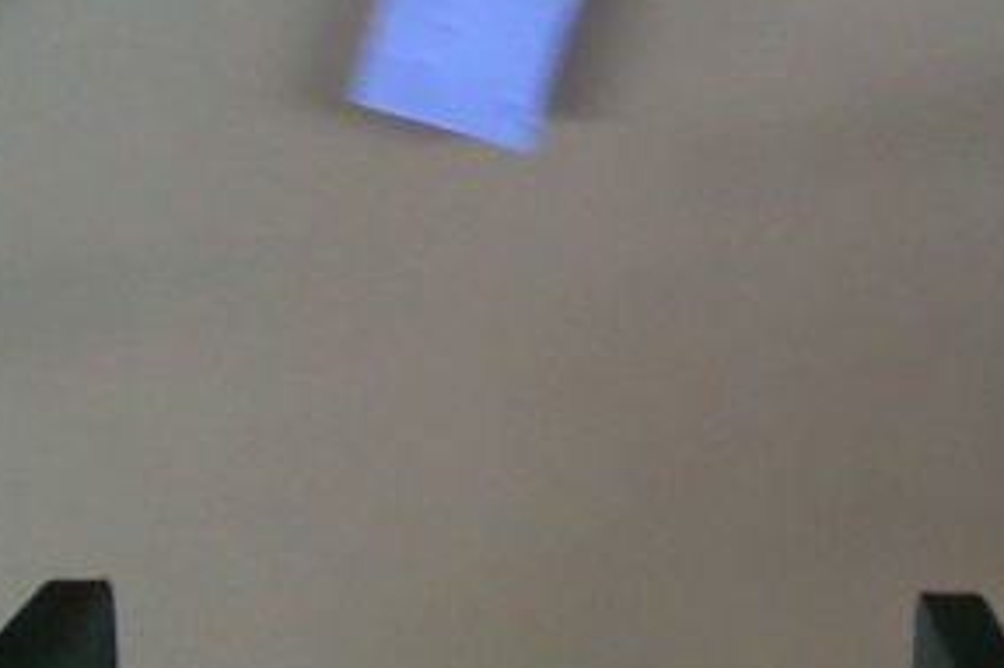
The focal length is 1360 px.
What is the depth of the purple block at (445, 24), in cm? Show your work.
Physical span ≈ 6.3 cm
Opposite edges: (376, 5), (561, 58)
Span in the image = √((561 − 376)² + (58 − 5)²) = 192 px
Depth = focal length × physical span ÷ span in the image = 1360 × 6.3 ÷ 192 = 44.6 cm
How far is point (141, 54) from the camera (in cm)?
50.3
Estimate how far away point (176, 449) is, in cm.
54.9
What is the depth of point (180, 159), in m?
0.515
